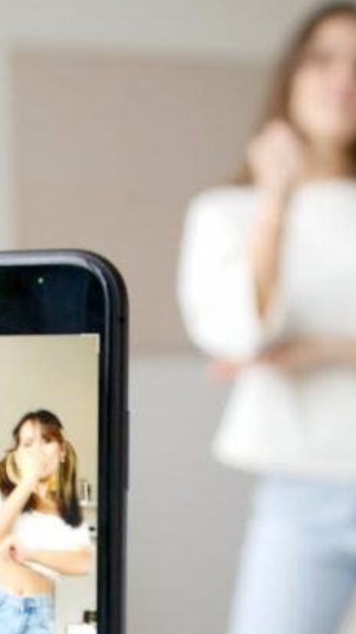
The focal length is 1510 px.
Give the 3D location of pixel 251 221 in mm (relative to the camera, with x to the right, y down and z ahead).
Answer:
(99, -127, 2068)

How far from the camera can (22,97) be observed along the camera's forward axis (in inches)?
121

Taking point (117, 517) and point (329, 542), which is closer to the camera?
point (117, 517)

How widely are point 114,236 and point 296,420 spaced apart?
3.96 ft

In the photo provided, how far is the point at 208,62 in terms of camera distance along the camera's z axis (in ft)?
10.7

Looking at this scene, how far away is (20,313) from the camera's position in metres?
0.32

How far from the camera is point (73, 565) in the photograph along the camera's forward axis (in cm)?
30

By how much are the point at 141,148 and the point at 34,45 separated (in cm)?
30

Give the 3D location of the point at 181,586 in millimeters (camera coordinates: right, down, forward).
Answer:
(8, 579, 3225)

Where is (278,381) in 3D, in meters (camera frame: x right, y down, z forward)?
(0.13, 0.09, 2.05)

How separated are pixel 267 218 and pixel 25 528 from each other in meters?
1.64

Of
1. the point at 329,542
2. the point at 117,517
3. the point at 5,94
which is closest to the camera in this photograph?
the point at 117,517

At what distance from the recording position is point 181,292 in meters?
3.20

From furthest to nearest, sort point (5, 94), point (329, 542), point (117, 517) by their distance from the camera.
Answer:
point (5, 94) → point (329, 542) → point (117, 517)

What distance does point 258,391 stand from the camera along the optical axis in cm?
205

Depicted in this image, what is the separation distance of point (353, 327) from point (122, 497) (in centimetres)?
174

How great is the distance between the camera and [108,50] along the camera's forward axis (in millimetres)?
3150

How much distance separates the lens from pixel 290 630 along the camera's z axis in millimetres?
1820

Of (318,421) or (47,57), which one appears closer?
(318,421)

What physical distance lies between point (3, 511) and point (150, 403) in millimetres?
2888

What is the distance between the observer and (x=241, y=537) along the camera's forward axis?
3.28m

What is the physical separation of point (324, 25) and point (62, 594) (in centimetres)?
181

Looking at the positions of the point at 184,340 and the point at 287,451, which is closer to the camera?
the point at 287,451
